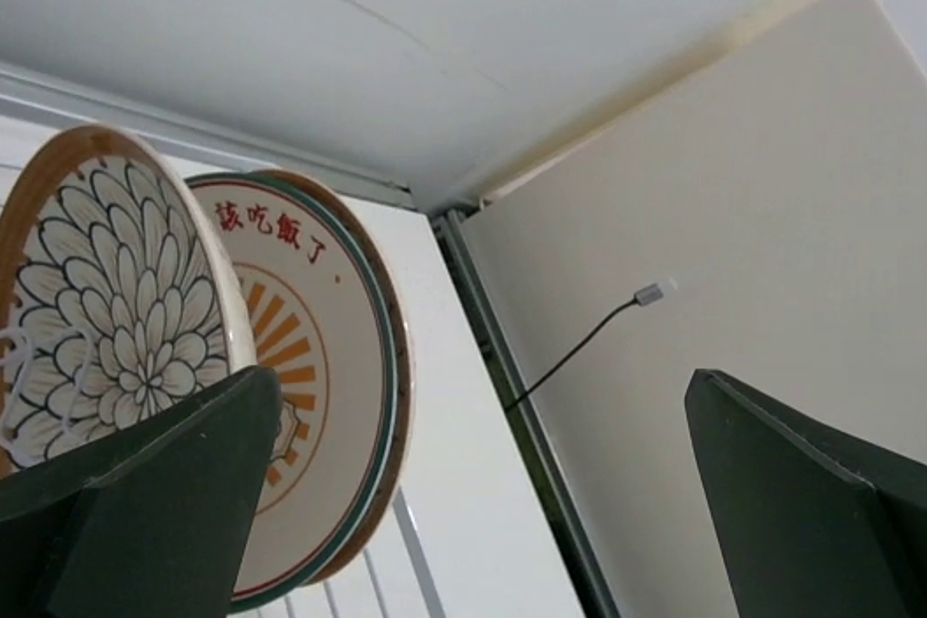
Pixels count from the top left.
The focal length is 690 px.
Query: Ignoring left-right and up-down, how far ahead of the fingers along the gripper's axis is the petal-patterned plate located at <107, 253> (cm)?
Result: 10.9 cm.
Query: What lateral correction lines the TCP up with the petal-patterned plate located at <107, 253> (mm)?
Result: Left by 150 mm.
